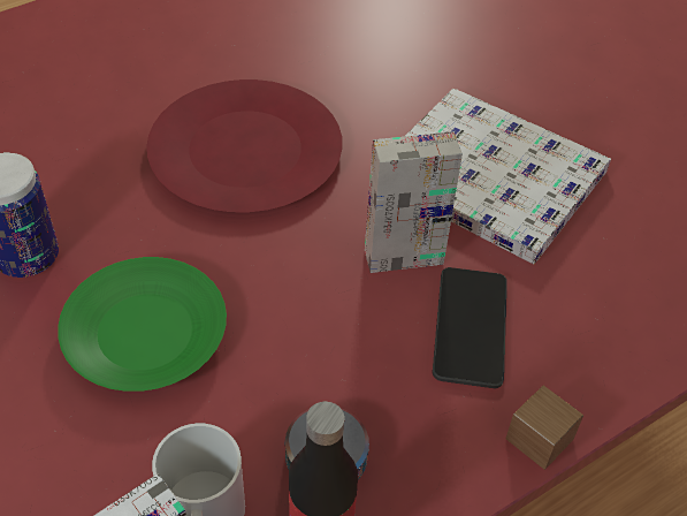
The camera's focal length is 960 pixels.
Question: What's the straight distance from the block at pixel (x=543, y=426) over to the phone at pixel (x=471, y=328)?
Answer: 166 millimeters

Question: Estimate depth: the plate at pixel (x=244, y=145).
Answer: 1297 millimeters

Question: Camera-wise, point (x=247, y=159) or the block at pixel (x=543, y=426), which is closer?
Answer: The block at pixel (x=543, y=426)

